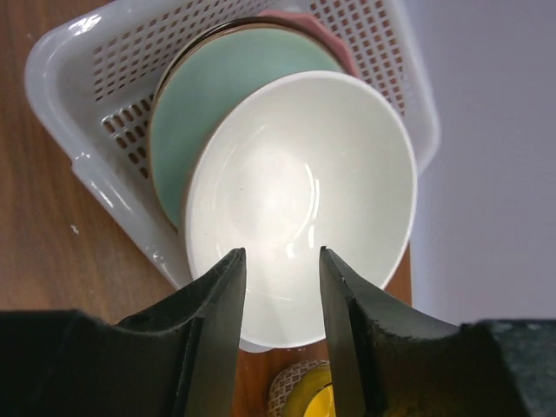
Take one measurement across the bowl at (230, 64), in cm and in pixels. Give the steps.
Actual span ≈ 15.4 cm
Edges: (150, 167), (298, 30)
Apparent span = √((298 - 150)² + (167 - 30)²) = 202 px
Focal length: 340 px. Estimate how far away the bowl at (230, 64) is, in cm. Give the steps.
Depth = focal length × actual span / apparent span = 340 × 15.4 / 202 = 25.9 cm
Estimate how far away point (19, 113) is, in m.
0.254
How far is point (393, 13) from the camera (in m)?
0.355
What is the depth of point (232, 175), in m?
0.244
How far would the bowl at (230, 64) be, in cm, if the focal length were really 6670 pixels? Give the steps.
Depth = focal length × actual span / apparent span = 6670 × 15.4 / 202 = 508.5 cm
